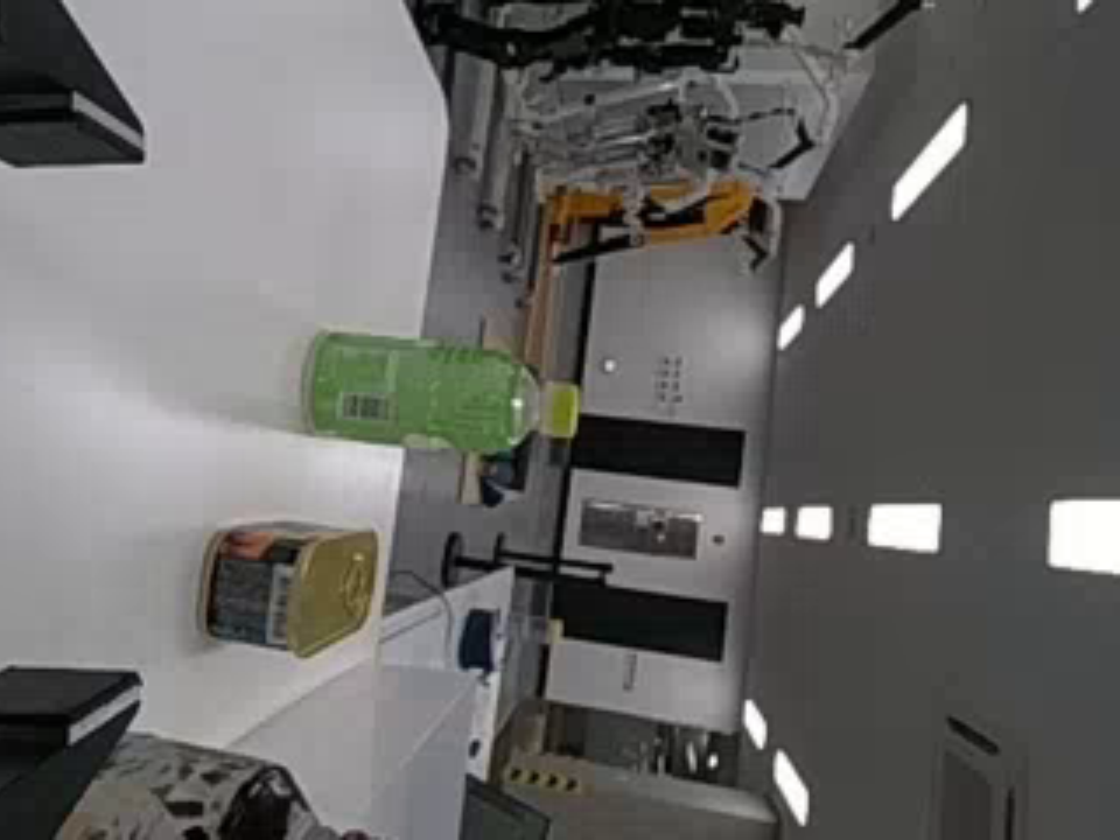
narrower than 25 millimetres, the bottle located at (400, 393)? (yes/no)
No.

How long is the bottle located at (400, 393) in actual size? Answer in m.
Around 0.152 metres, longest side.

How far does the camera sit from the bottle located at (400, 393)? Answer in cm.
The camera is 40.8 centimetres from the bottle located at (400, 393).

